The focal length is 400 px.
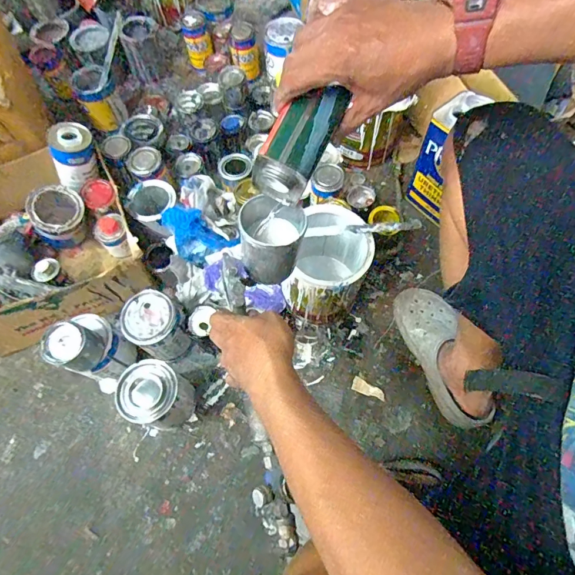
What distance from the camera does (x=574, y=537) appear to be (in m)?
0.286

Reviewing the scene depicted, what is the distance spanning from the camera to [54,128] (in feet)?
2.677

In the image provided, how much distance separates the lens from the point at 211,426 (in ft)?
2.554

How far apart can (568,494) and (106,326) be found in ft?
2.320

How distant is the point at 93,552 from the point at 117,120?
99.1 cm

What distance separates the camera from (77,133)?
83.0cm

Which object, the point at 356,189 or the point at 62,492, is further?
the point at 356,189

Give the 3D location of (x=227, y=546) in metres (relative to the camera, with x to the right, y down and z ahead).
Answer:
(-0.104, 0.447, 0.693)

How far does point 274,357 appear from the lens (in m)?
0.381

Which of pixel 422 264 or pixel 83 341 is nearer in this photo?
pixel 83 341

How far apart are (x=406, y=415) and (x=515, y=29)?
2.093ft

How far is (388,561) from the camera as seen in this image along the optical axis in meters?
0.250

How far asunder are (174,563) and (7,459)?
38.0cm

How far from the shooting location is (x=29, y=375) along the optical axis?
83.4cm

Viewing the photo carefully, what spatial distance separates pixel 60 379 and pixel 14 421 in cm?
11.2

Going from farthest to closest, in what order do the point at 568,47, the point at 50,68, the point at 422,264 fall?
1. the point at 50,68
2. the point at 422,264
3. the point at 568,47

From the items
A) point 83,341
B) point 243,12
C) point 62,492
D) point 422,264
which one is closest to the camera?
point 83,341

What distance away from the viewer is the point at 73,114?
1.121 m

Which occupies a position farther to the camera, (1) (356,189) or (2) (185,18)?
(2) (185,18)

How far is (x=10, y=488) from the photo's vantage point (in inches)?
29.61

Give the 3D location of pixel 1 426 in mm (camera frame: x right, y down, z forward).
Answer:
(-567, 276, 797)

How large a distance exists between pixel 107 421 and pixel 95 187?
50.1 centimetres

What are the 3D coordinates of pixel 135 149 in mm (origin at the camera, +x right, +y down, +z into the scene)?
(-338, -306, 893)
